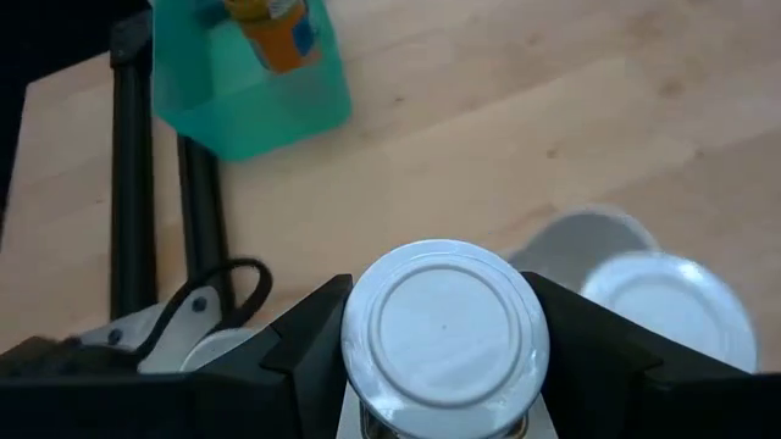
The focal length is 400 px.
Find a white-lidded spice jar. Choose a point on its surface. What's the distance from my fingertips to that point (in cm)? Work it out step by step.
Where the fingertips would meet: at (430, 292), depth: about 11.0 cm
White-lidded spice jar: at (446, 329), depth: about 8.2 cm
Ahead = object depth - fingertip depth = 8.2 - 11.0 = -2.8 cm
Right of the fingertips: about 0.1 cm
Down from the fingertips: about 0.3 cm
Total distance = sqrt(ahead^2 + right^2 + down^2) = sqrt((-2.8)^2 + 0.1^2 + 0.3^2) = 2.8 cm
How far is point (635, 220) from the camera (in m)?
0.235
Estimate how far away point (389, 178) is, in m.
0.275
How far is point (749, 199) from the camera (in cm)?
22.8
